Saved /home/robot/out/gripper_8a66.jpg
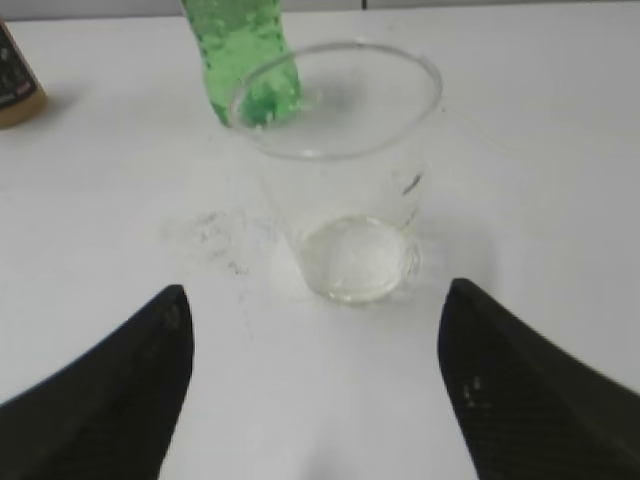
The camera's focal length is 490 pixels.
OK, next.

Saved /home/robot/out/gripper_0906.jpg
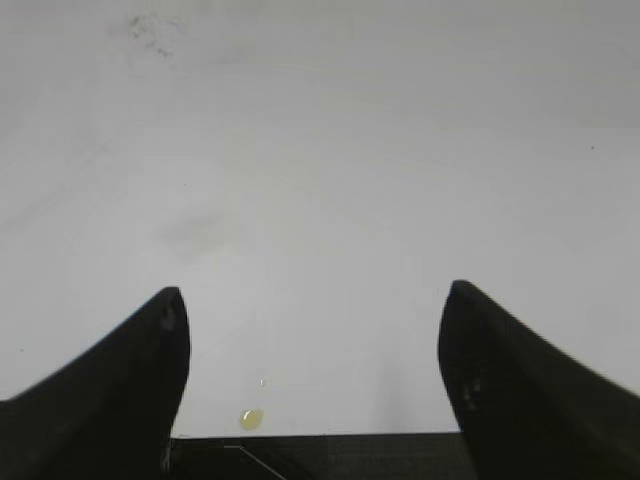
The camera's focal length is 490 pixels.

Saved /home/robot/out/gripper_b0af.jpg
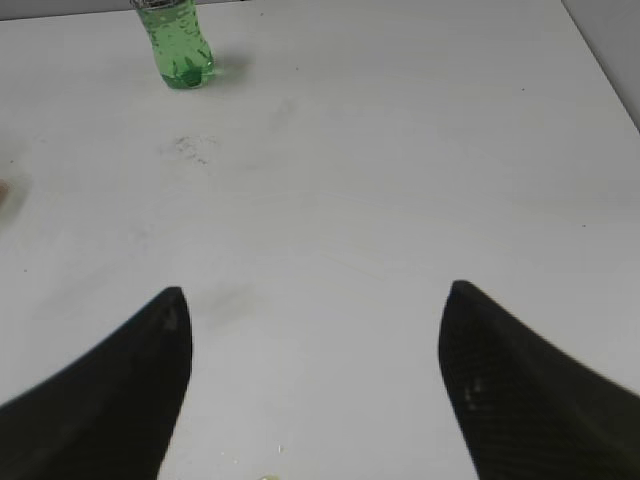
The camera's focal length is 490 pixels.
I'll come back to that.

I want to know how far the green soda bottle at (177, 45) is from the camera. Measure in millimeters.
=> roughly 500 millimetres
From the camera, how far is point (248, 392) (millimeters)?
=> roughly 341 millimetres
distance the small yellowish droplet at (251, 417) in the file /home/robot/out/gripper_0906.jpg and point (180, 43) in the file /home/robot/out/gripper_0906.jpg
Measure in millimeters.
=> roughly 291 millimetres
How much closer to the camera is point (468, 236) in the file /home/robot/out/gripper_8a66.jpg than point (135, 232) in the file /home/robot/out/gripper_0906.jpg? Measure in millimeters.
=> 124 millimetres
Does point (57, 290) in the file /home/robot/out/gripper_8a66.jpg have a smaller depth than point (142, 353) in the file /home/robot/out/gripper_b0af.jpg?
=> no
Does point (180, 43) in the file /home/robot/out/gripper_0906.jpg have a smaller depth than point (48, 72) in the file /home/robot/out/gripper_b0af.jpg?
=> yes
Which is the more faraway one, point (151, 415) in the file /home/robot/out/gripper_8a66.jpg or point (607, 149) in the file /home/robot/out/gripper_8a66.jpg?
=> point (607, 149) in the file /home/robot/out/gripper_8a66.jpg
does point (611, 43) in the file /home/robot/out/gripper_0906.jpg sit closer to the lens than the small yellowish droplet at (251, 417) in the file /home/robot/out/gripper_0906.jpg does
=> no
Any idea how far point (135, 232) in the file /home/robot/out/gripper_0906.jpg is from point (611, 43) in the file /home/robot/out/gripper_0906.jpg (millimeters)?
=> roughly 395 millimetres
